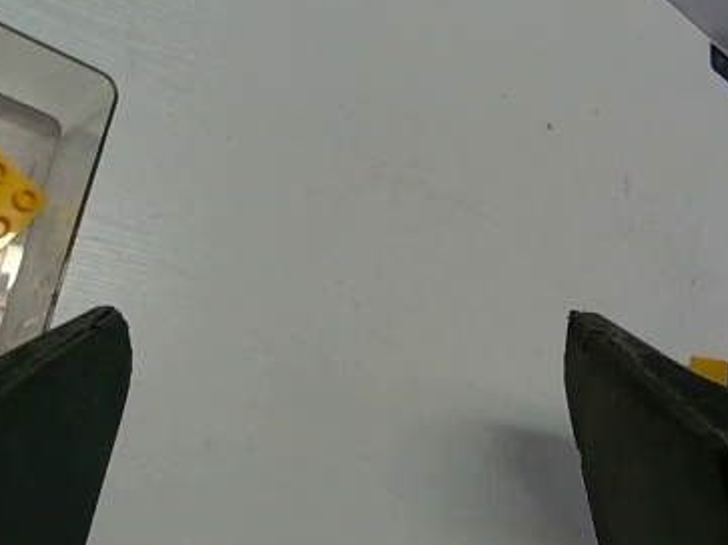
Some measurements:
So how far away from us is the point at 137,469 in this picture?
36.9 cm

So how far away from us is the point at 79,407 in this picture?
12.6 cm

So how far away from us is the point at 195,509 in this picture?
38.5 cm

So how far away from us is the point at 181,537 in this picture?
37.9 cm

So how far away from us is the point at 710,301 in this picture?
75.2 cm

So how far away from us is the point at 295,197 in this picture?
44.8 cm

